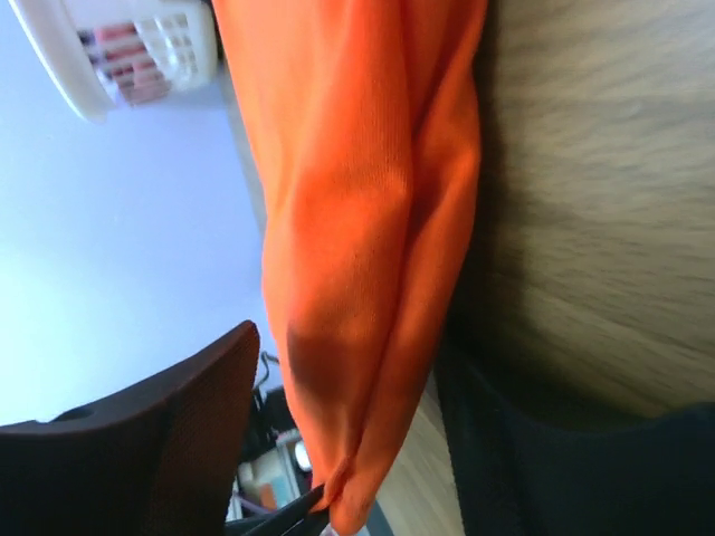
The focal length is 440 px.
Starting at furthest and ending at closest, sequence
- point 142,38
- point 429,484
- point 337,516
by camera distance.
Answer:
point 142,38 > point 429,484 > point 337,516

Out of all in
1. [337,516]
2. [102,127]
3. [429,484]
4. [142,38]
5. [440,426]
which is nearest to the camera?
[337,516]

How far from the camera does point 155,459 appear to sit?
0.250ft

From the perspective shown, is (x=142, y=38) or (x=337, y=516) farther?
(x=142, y=38)

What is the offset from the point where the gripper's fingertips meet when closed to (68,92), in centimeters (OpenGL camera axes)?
(-27.6, 19.2, -26.9)

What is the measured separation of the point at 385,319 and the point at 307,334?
22 millimetres

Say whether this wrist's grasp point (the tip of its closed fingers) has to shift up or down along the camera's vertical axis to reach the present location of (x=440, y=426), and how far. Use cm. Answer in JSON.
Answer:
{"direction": "down", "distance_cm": 4.3}

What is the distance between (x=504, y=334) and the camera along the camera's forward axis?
0.111m

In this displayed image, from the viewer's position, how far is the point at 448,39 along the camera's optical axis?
0.277 ft

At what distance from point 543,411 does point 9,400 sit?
0.945 meters

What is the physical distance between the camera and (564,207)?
0.265 ft

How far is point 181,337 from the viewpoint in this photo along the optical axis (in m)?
0.814

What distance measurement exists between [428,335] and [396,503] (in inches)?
9.83

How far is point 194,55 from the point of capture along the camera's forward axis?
460 mm

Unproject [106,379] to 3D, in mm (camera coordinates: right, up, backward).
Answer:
(-462, -198, -791)

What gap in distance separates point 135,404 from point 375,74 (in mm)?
76

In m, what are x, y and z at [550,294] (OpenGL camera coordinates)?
(0.039, -0.005, -0.091)

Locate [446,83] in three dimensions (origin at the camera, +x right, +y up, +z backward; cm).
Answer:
(1.7, 3.7, -8.7)

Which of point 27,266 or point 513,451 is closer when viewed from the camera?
point 513,451

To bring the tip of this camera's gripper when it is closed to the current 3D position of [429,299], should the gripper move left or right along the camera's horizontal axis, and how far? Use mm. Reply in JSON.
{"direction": "right", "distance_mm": 22}

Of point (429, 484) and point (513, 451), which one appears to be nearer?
point (513, 451)

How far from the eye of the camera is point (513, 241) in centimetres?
9.7

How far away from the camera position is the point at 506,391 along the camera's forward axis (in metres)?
0.085

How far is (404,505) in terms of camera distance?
282mm

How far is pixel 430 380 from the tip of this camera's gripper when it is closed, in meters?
0.046

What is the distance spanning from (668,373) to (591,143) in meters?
0.039
